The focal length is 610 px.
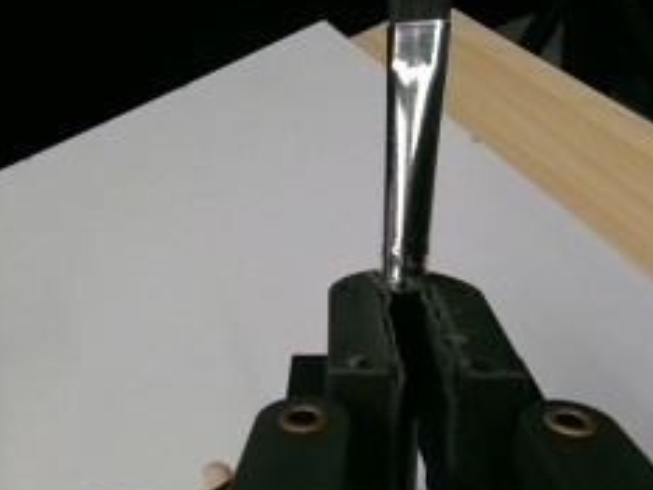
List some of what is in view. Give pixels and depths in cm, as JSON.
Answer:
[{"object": "small brush", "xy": [413, 124], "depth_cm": 9.2}]

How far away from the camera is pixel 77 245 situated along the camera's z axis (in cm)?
36.9

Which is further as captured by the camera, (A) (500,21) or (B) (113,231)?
(A) (500,21)

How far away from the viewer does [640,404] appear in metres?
0.223

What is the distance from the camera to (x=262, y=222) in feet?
1.127

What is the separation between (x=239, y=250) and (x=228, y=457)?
0.120 m

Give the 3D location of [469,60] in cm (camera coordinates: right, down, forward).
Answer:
(10.4, -13.4, 44.6)

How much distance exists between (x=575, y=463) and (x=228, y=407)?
0.220m

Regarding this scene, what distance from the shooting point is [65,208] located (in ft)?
1.308

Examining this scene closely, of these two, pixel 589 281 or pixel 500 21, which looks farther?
pixel 500 21

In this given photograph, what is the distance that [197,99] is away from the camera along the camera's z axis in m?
0.455

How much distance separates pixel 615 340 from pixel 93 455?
0.227 m

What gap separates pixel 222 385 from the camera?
27.3 cm

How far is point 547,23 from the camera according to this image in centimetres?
123.2

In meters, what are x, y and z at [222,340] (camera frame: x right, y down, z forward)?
(-0.050, 0.046, 0.292)

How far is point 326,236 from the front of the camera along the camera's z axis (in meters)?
0.323

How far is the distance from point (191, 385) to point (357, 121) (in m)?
0.197

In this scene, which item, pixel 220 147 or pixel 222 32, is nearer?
pixel 220 147
